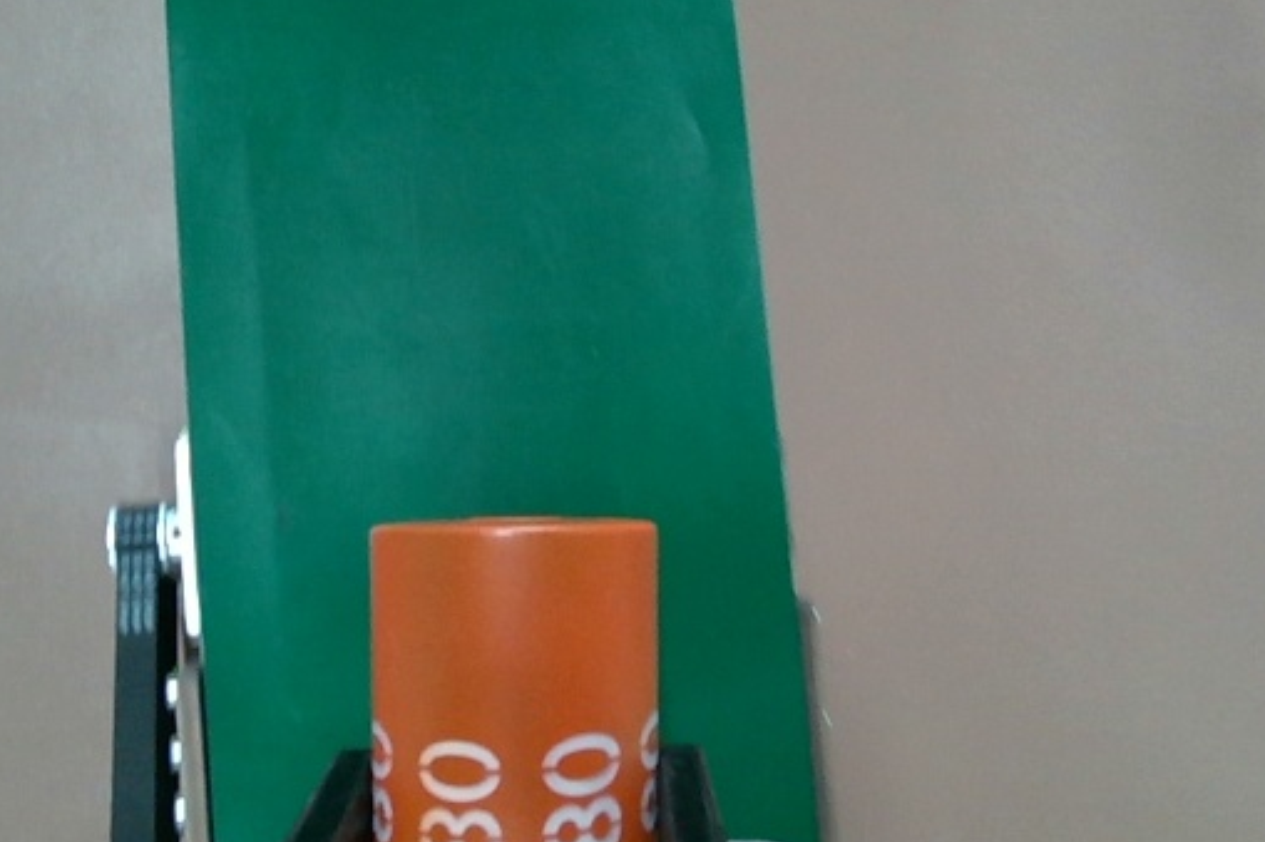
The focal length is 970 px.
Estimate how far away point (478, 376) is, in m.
0.243
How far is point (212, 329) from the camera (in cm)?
23.2
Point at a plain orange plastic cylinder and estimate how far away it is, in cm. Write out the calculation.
Pixel: (513, 624)
Opposite edges: (374, 769), (654, 769)
Size in the image = 654 - 374 = 280 px
Physical size ~ 3.9 cm
Depth = focal length * physical size / size in the image = 970 * 3.9 / 280 = 13.5 cm
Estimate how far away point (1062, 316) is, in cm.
35.6
